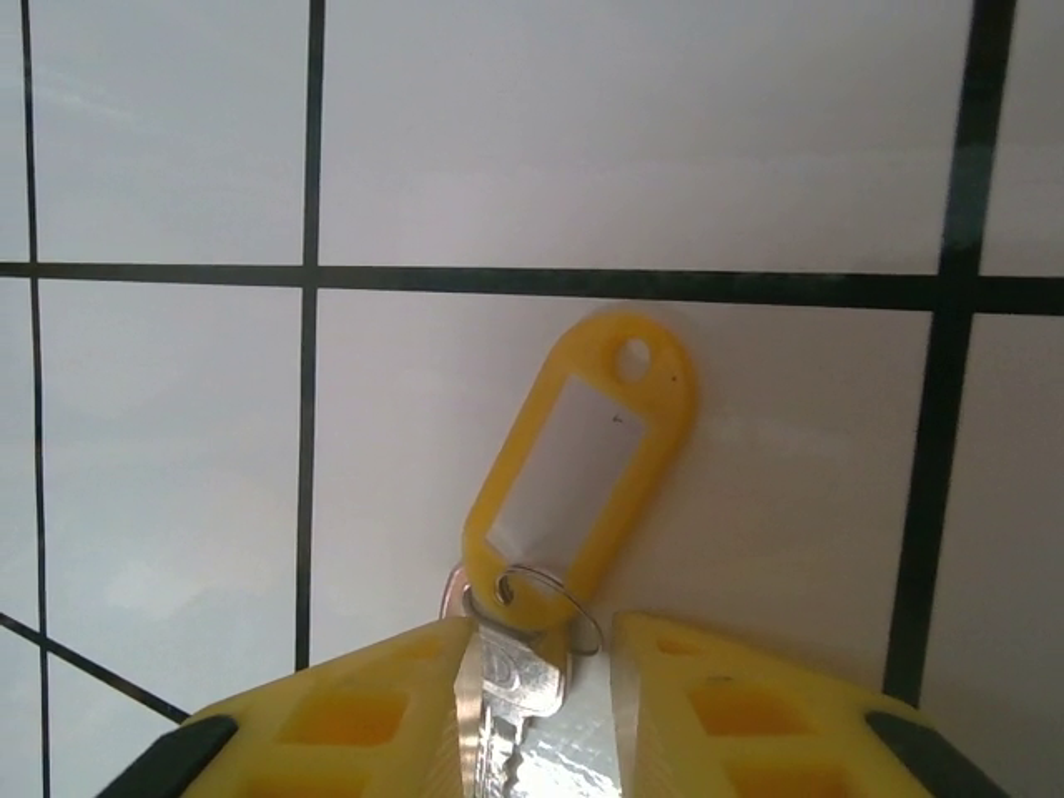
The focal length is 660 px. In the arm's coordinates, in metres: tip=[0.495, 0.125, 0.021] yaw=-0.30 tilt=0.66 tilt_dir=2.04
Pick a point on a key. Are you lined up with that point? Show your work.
Key: pixel (506, 692)
Spot straight below the gripper: (558, 639)
Error right in the picture ≈ -0.009 m
Error up in the picture ≈ -0.010 m
Picture right, in the arm's axes = (cos(yaw), sin(yaw)) = (cos(-0.30), sin(-0.30)) = (0.955, -0.296)
Picture up, in the arm's axes = (-sin(yaw), cos(yaw)) = (0.296, 0.955)
Move = error right · picture right + error up · picture up = -0.009 · (0.955, -0.296) + (-0.010) · (0.296, 0.955) = (-0.012, -0.007) m
Target = tip + move = (0.495, 0.125) + (-0.012, -0.007) = (0.483, 0.118) m
Distance to move = √((-0.012)² + (-0.007)²) = 0.014 m
Lined up (within 0.02 m)? 0.014 < 0.02, so yes
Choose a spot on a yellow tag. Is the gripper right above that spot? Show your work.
Yellow tag: pixel (582, 449)
Spot straight below the gripper: (558, 639)
Error right in the picture ≈ 0.004 m
Error up in the picture ≈ 0.027 m
Picture right, in the arm's axes = (cos(yaw), sin(yaw)) = (cos(-0.30), sin(-0.30)) = (0.955, -0.296)
Picture up, in the arm's axes = (-sin(yaw), cos(yaw)) = (0.296, 0.955)
Move = error right · picture right + error up · picture up = 0.004 · (0.955, -0.296) + 0.027 · (0.296, 0.955) = (0.012, 0.025) m
Target = tip + move = (0.495, 0.125) + (0.012, 0.025) = (0.507, 0.150) m
Distance to move = √(0.012² + 0.025²) = 0.028 m
Lined up (within 0.02 m)? 0.028 ≥ 0.02, so no
